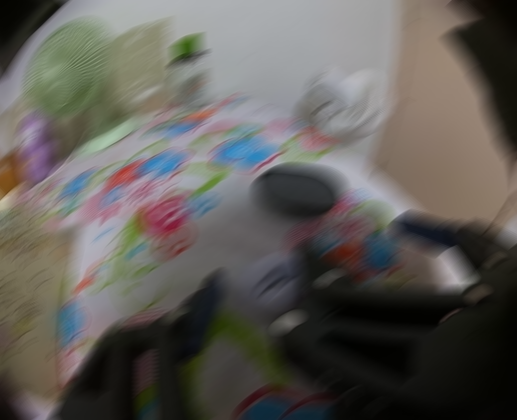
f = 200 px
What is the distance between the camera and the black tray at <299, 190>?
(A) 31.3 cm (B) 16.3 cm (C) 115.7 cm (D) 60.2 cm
(B)

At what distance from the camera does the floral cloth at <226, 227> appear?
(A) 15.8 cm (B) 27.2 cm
(A)

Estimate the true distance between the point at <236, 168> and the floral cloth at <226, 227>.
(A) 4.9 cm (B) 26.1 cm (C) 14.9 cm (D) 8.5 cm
(D)

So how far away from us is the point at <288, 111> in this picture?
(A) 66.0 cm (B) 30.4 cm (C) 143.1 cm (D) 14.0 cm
(A)

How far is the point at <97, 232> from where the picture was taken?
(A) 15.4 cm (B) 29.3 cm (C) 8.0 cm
(A)

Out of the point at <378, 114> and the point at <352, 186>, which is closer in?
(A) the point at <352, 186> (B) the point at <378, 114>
(A)

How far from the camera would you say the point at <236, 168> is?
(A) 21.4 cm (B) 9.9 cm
(A)

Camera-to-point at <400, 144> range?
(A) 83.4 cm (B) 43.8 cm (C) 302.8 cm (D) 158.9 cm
(A)

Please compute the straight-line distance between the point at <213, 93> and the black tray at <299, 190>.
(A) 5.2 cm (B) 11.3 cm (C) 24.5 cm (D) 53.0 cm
(D)

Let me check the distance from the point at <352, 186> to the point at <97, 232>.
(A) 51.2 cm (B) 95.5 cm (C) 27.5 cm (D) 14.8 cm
(C)

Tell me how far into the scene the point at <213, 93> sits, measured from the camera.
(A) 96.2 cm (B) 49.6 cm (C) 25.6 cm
(B)

